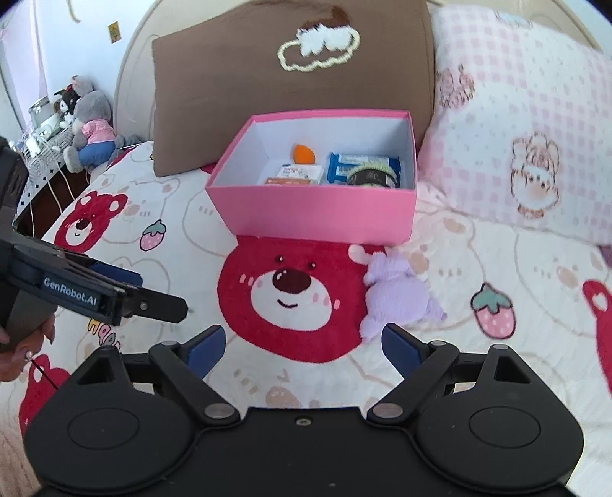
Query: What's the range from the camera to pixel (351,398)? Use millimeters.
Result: 273 mm.
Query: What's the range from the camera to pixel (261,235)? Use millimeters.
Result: 435 mm.
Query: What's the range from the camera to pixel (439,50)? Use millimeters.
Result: 327 mm.
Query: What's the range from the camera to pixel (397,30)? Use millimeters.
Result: 315 mm.
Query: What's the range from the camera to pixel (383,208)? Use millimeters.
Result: 324 mm.
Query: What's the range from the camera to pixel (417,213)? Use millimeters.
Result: 403 mm.
